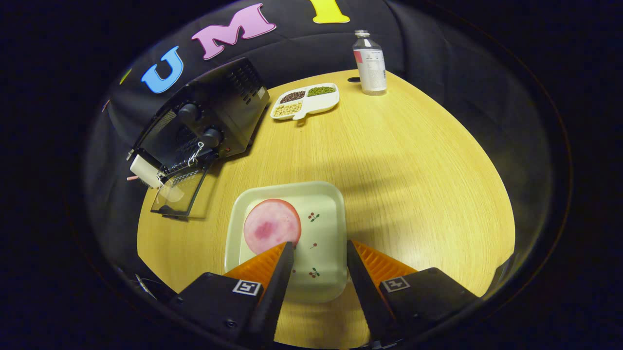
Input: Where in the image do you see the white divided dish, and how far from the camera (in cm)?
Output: x=331, y=102, 29.2 centimetres
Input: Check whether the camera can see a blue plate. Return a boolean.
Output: False
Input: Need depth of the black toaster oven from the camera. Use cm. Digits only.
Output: 19.0
